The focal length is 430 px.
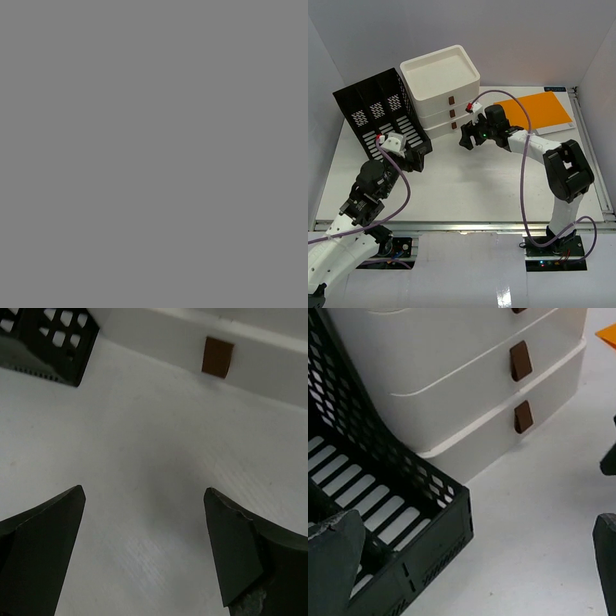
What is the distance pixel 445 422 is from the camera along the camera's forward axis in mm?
413

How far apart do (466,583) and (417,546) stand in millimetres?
85

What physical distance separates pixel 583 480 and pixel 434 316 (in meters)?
0.26

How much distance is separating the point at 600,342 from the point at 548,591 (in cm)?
40.0

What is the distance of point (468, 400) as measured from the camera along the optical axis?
41.5cm

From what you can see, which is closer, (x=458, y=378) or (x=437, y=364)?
(x=437, y=364)

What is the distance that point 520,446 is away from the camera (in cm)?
51.5

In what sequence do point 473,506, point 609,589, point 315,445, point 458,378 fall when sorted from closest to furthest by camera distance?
1. point 609,589
2. point 458,378
3. point 473,506
4. point 315,445

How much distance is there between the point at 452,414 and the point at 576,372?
0.20m

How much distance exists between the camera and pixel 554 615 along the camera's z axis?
15.19 inches

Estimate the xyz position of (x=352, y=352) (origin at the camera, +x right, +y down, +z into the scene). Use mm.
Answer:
(-91, -92, 366)

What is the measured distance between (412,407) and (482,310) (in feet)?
0.33

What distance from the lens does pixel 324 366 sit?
0.41 meters

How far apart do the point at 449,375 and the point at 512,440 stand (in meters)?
0.16

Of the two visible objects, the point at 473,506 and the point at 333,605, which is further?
the point at 473,506

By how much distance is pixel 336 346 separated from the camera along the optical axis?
0.39 metres

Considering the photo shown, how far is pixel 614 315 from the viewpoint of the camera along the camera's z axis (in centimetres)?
66.9

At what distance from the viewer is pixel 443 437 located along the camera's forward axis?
42.5 centimetres

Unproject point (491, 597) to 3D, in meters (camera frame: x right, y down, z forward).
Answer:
(0.029, 0.129, 0.401)

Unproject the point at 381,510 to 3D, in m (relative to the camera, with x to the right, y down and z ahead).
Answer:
(-0.087, 0.053, 0.468)

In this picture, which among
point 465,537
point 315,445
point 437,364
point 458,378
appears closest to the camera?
point 437,364

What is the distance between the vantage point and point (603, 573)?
13.4cm

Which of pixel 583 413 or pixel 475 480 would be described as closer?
pixel 475 480
